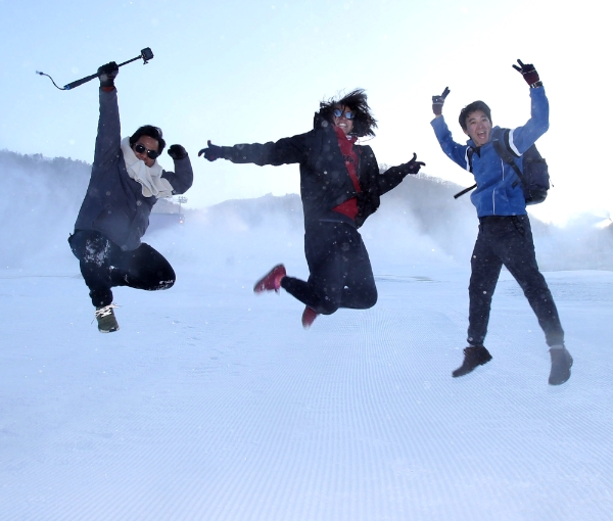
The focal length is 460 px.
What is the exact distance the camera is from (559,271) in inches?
787

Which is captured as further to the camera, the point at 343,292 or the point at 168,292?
the point at 168,292

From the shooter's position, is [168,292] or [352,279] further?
[168,292]

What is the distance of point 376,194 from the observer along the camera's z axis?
331 centimetres

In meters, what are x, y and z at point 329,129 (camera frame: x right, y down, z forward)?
(0.17, -0.96, 3.38)

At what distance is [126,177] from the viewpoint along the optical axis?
3.32 m

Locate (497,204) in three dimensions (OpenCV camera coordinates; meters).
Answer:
(1.32, -0.39, 3.21)

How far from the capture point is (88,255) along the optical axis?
312cm

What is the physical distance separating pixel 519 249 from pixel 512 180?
1.57 ft

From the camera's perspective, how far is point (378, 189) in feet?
10.8

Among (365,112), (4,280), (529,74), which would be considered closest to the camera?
(529,74)

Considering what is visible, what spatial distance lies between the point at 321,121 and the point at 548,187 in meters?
1.63

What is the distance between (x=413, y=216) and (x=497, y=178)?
4241 cm

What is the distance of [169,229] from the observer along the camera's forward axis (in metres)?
27.2

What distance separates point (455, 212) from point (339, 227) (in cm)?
4515

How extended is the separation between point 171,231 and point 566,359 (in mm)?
26041

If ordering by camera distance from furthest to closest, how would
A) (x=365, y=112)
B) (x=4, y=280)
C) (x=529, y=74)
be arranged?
(x=4, y=280), (x=365, y=112), (x=529, y=74)

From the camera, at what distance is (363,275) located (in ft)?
10.9

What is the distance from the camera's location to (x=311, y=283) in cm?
321

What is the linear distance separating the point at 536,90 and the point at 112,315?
126 inches

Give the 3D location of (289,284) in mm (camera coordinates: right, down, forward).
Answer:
(-121, 173, 3332)

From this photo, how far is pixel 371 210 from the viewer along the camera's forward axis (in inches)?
134

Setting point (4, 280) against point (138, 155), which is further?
point (4, 280)
